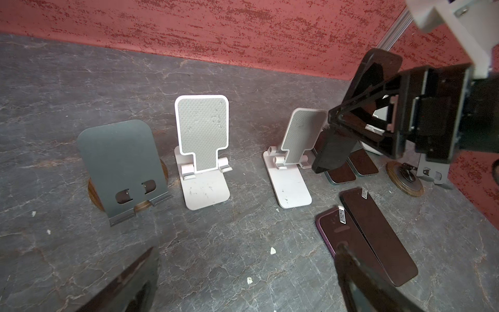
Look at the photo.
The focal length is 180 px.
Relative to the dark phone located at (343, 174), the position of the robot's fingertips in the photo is lower.
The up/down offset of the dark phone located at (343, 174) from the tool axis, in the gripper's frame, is 4.6 in down.
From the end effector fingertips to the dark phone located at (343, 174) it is 13.7 in.
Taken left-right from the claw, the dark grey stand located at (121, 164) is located 5.5 in to the left.
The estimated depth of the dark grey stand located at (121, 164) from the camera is 7.8 in.
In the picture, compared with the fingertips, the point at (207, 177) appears higher.
